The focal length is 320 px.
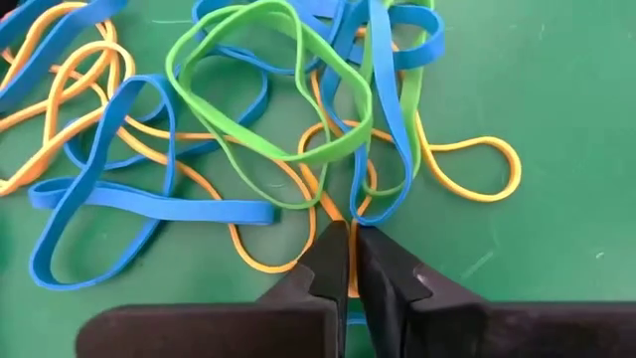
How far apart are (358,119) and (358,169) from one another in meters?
0.020

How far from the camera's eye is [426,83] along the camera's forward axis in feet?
0.367

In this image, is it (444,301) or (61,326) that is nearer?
(444,301)

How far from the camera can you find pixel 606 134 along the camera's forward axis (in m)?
0.107

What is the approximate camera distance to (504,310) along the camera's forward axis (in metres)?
0.035

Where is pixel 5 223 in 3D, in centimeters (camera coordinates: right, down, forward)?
(-11.0, 1.4, 11.1)

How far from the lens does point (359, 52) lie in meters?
0.111

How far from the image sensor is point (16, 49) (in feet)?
0.382

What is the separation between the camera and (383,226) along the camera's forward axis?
106 millimetres

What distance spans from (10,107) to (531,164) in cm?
18.2

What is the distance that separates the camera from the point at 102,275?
0.341ft

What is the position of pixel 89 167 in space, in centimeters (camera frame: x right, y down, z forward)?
(-7.2, -0.5, 9.9)

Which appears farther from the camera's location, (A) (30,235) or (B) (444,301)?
(A) (30,235)

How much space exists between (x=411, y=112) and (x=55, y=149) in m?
0.119

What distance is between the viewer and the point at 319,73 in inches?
4.42

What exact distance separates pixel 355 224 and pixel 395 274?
0.036 meters

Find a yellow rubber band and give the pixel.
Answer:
(328, 203)
